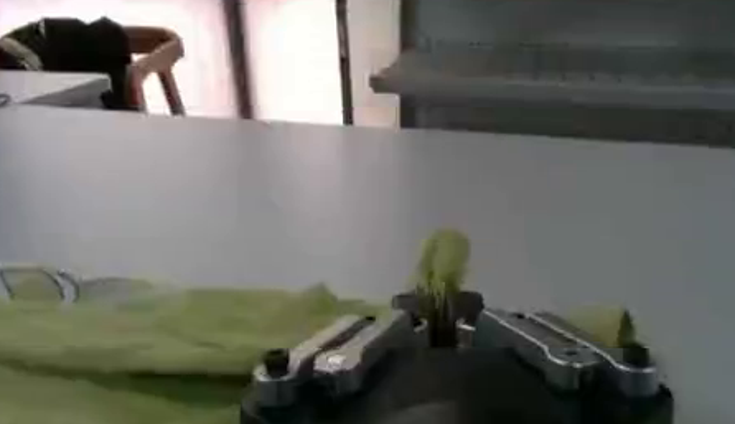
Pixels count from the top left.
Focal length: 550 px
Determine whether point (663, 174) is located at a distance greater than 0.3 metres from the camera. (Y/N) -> Y
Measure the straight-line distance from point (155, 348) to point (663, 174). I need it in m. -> It comes to 0.438 metres.
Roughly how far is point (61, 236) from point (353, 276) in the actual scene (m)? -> Approximately 0.239 metres.
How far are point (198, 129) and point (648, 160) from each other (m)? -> Roughly 0.517 metres.
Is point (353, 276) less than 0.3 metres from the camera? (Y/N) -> N
